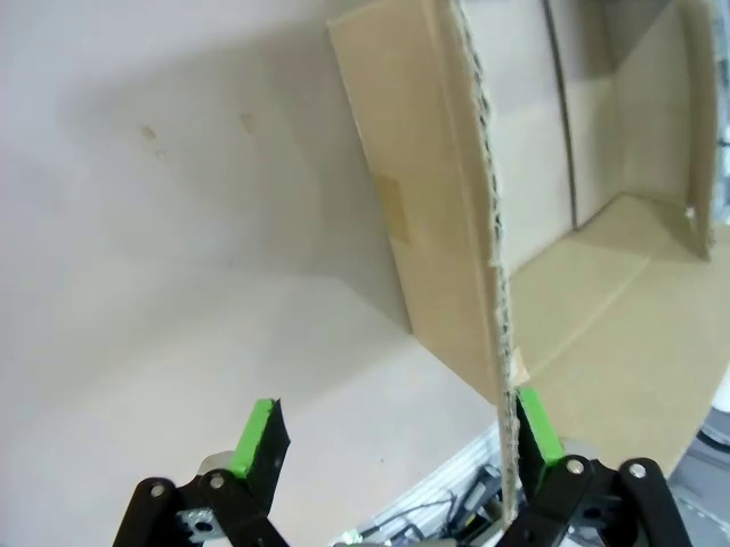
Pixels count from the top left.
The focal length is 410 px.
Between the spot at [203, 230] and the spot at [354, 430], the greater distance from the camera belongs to the spot at [354, 430].
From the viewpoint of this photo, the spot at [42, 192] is 6.8 inches away.
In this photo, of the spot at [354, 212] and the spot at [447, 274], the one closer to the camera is the spot at [447, 274].
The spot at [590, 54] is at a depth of 13.4 inches.
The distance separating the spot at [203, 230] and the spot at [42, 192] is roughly 4.0 inches.
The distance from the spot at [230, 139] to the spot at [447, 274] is 5.8 inches.
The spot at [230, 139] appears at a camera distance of 8.7 inches.
